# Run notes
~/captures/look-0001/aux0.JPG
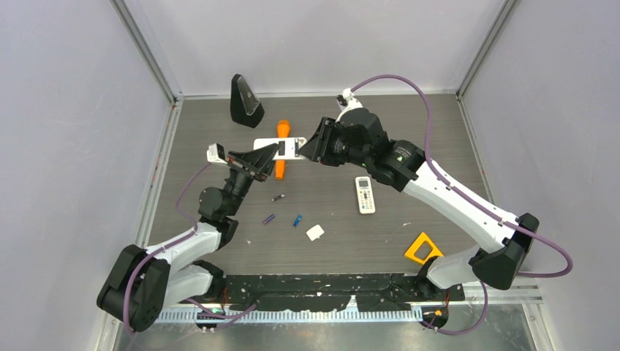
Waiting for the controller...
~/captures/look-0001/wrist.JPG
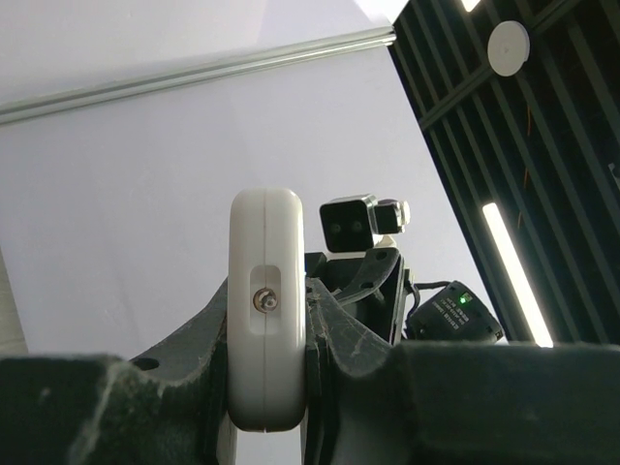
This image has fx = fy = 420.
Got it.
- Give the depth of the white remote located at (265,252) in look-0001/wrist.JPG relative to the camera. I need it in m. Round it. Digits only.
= 0.09
